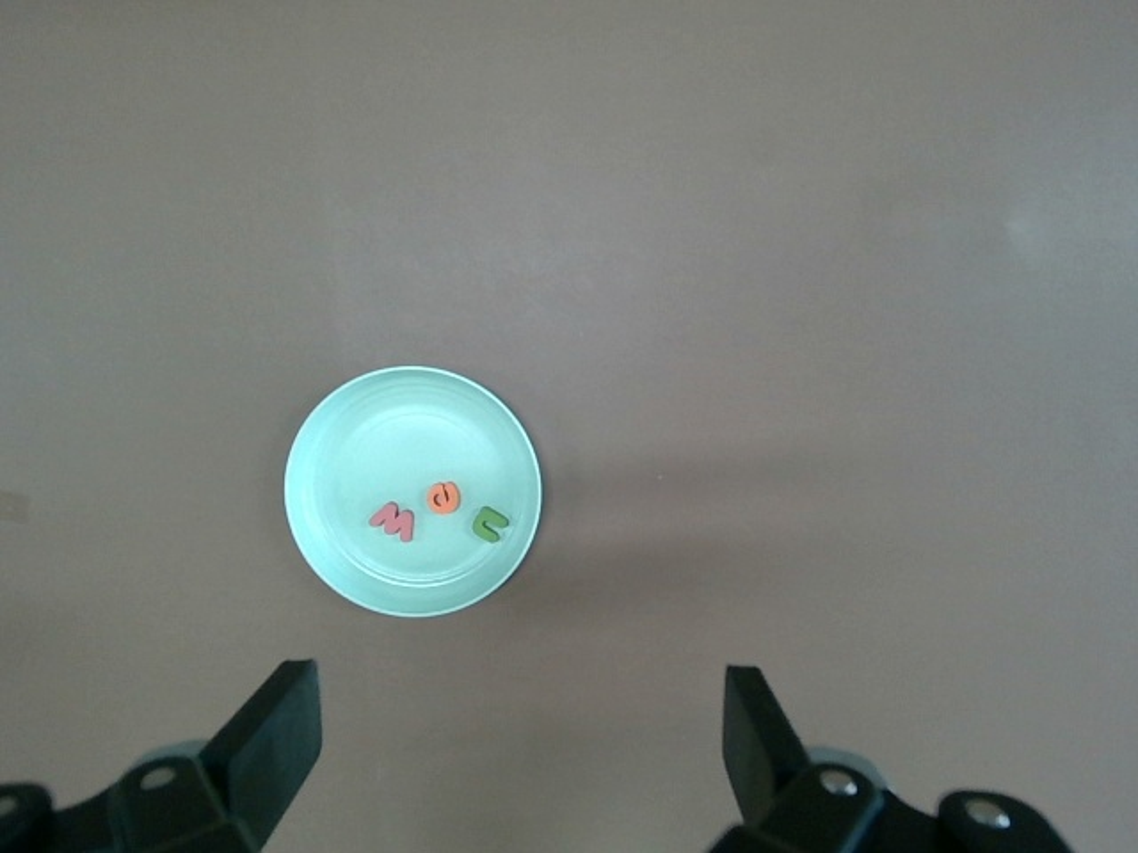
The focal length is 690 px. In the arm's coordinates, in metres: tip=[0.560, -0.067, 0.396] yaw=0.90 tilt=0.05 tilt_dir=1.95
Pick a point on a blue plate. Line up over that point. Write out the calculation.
Blue plate: pixel (409, 443)
Going straight down, the gripper lands at: (543, 466)
Gap right in the image ≈ -0.107 m
Gap up in the image ≈ 0.020 m
Image right, in the arm's axes = (cos(yaw), sin(yaw)) = (cos(0.90), sin(0.90)) = (0.622, 0.783)
Image up, in the arm's axes = (-sin(yaw), cos(yaw)) = (-0.783, 0.622)
Move = gap right * image right + gap up * image up = -0.107 * (0.622, 0.783) + 0.020 * (-0.783, 0.622) = (-0.082, -0.071) m
Goal = tip + move = (0.560, -0.067) + (-0.082, -0.071) = (0.478, -0.138) m
Length of the move = sqrt((-0.082)^2 + (-0.071)^2) = 0.108 m
Already lined up (within 0.02 m)? 0.108 >= 0.02, so no
